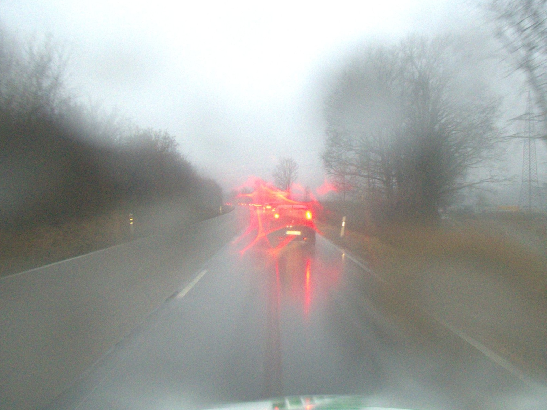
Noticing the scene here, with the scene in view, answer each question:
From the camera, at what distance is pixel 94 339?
248 inches

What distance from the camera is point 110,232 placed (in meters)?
27.3

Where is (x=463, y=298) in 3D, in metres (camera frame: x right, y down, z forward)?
(3.17, 1.49, 9.15)

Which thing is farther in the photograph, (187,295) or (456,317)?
(187,295)

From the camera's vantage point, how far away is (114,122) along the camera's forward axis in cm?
4002

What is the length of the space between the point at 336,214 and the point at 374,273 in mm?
11907

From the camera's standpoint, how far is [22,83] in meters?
23.7

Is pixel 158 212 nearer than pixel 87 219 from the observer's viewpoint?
No

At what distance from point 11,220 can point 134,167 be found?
21234mm

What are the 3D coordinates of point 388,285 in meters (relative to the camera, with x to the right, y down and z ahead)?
(2.27, 1.50, 10.77)

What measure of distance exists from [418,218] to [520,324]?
3990cm

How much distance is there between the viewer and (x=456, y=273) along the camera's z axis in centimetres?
1121

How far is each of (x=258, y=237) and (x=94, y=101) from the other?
83.2ft

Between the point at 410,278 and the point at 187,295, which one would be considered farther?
the point at 410,278

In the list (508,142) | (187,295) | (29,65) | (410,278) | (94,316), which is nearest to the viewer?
(94,316)

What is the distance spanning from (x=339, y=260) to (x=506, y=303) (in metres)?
16.3

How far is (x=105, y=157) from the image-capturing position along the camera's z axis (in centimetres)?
3211

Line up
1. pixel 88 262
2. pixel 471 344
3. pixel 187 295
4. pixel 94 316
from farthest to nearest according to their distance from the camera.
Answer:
pixel 88 262 > pixel 187 295 > pixel 94 316 > pixel 471 344

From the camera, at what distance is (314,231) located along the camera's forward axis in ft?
62.2

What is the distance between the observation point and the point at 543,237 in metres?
11.5

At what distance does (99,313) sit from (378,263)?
856 centimetres

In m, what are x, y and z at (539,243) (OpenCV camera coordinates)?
(5.59, 0.78, 11.47)

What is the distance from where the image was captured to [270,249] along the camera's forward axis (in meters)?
18.9
